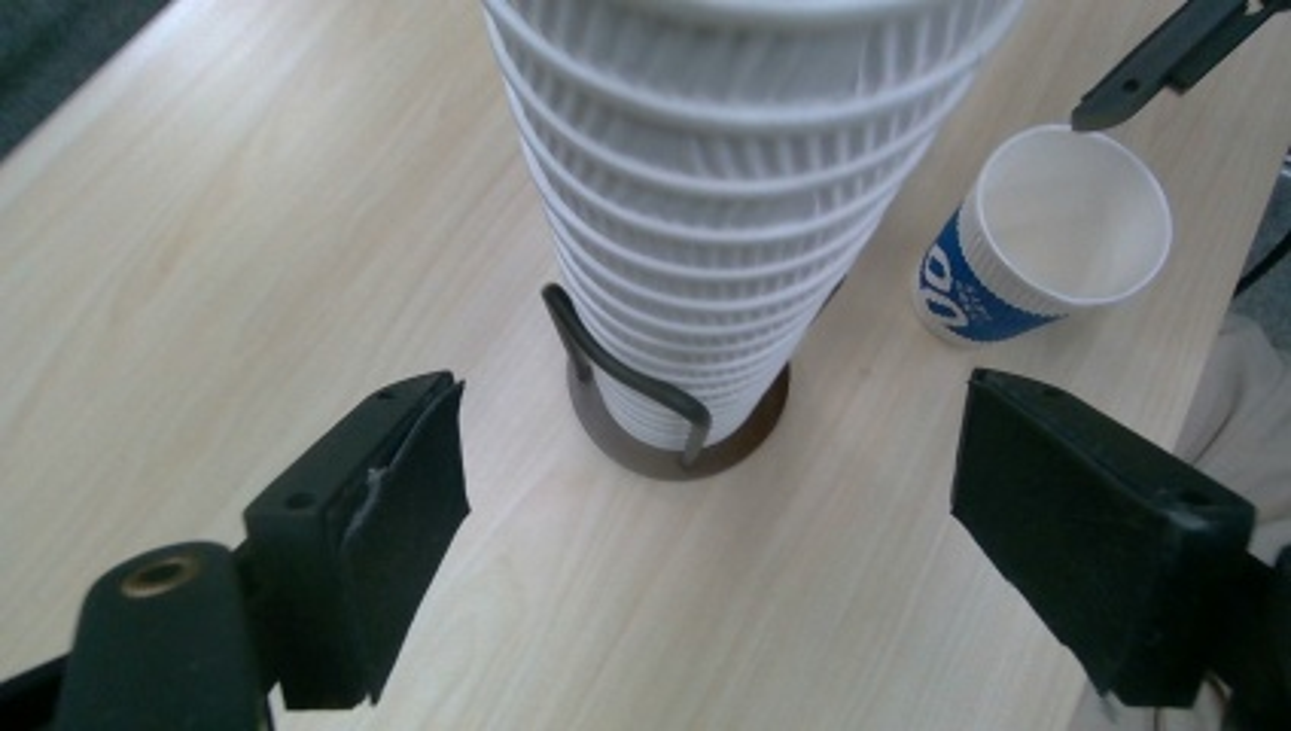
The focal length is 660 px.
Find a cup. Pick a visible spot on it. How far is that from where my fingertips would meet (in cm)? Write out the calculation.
Where the fingertips would meet: at (702, 409), depth ≈ 11.4 cm
Cup: at (1003, 272), depth ≈ 25.9 cm
Forward = object depth - fingertip depth = 25.9 - 11.4 = 14.5 cm
Right of the fingertips ≈ 13.1 cm
Down from the fingertips ≈ -4.4 cm
Distance = √(forward² + right² + down²) = √(14.5² + 13.1² + (-4.4)²) = 20.0 cm
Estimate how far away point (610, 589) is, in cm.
30.3
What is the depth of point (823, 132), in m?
0.086
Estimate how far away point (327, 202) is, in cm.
35.3
